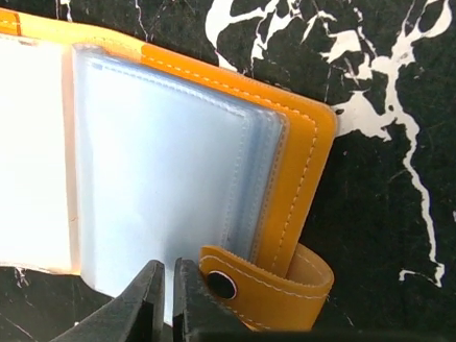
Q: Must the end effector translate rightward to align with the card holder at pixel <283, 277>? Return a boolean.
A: True
